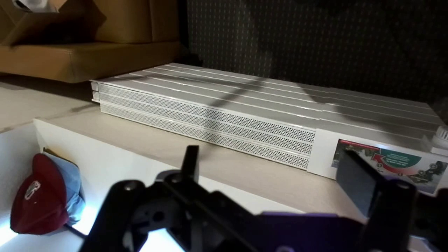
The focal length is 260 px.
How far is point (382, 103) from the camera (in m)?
0.84
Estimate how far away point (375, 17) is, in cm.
98.9
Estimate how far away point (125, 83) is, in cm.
83.9
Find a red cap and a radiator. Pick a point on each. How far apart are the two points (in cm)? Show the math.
Red cap: pixel (40, 196), depth ~ 73.2 cm
Radiator: pixel (224, 94), depth ~ 80.3 cm
Gap across the image ~ 60.2 cm
Depth gap = 80.3 - 73.2 = 7.1 cm
Distance = sqrt(gap across the image**2 + depth gap**2) = sqrt(60.2**2 + 7.1**2) = 60.6 cm
